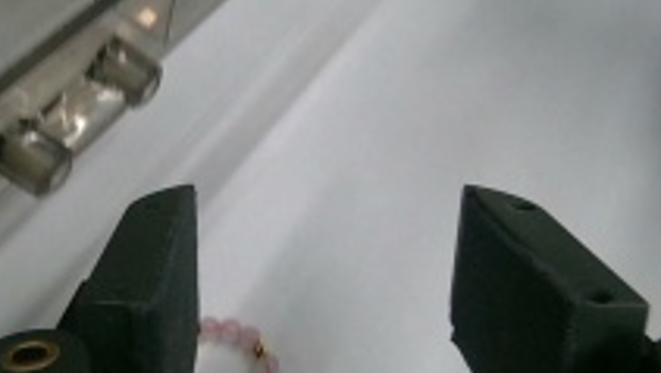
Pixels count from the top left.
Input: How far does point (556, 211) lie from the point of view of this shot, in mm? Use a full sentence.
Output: Seen from the camera, point (556, 211) lies at a depth of 196 mm.
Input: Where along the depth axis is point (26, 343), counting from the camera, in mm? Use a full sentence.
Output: Point (26, 343) lies at roughly 65 mm from the camera.
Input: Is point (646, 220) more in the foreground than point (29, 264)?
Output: Nope.
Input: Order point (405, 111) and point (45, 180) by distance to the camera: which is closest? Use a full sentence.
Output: Of point (405, 111) and point (45, 180), nearest the camera position is point (45, 180).
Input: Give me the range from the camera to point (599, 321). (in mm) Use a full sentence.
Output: Point (599, 321) has a depth from the camera of 71 mm.
